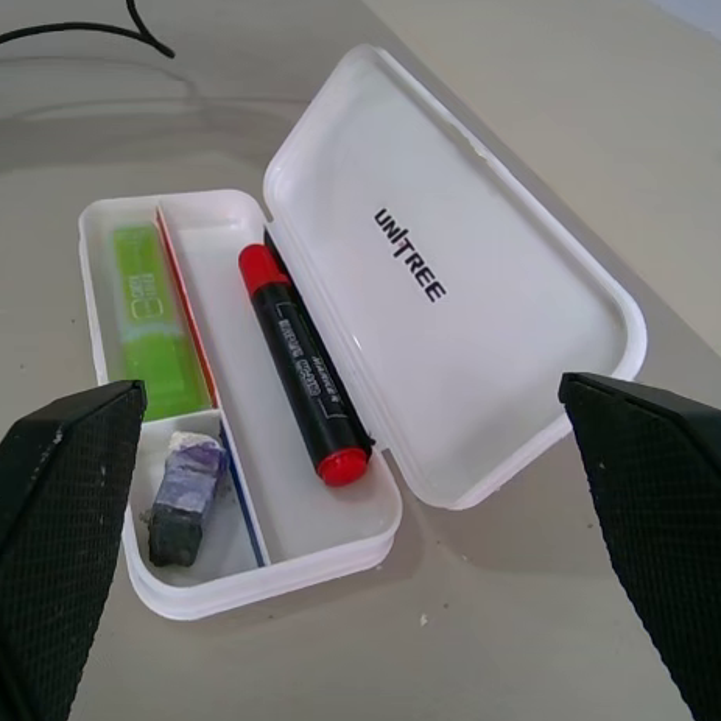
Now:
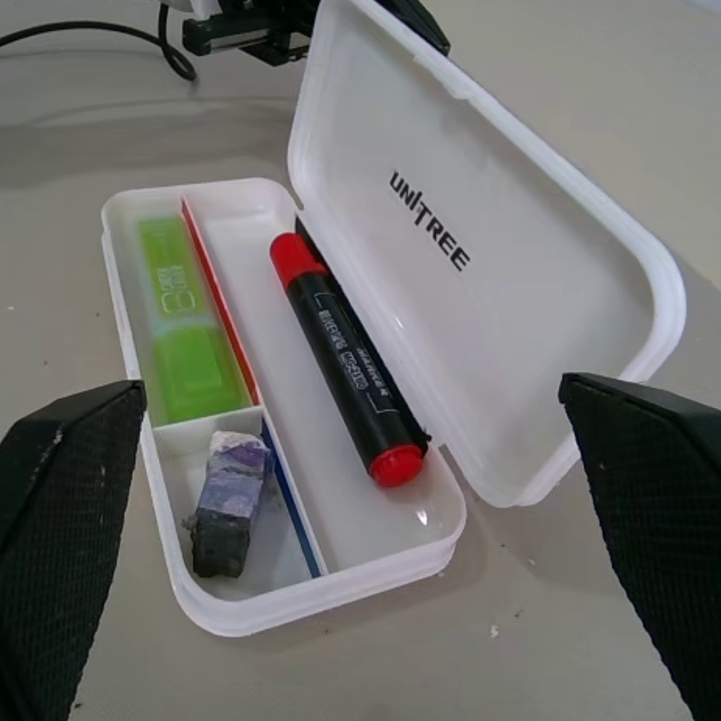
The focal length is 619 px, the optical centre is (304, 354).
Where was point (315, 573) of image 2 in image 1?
[260, 563]
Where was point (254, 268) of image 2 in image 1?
[222, 276]
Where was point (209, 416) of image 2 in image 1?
[170, 417]
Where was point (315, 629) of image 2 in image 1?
[259, 615]
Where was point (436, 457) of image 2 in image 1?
[379, 460]
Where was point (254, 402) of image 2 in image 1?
[213, 405]
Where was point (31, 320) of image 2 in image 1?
[9, 322]
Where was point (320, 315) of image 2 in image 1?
[280, 324]
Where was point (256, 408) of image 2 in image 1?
[214, 411]
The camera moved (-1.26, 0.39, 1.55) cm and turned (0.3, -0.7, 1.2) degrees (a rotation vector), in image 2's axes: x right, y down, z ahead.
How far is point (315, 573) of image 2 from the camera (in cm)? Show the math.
Same point in image 1: (260, 563)
Lens distortion: small
With the camera's turn undone = (260, 563) rotated by (-0.3, 0.7, -1.2) degrees = (272, 567)
Disparity in x = 272 - 315 = -43 px
Pixels from centre = 272 - 304 = -32 px
Depth = (focal length · move right - pixels from centre · move ahead) / disparity = (619 · (-1.26) - (-32) · 1.55) / (-43) = (-779.94 - (-49.6)) / (-43) = -730.34 / (-43) = 17.0 cm
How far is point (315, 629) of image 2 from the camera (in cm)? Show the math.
Same point in image 1: (259, 615)
Lens distortion: small
With the camera's turn undone = (259, 615) rotated by (-0.3, 0.7, -1.2) degrees = (272, 619)
Disparity in x = 272 - 315 = -43 px
Pixels from centre = 272 - 304 = -32 px
Depth = (focal length · move right - pixels from centre · move ahead) / disparity = (619 · (-1.26) - (-32) · 1.55) / (-43) = (-779.94 - (-49.6)) / (-43) = -730.34 / (-43) = 17.0 cm
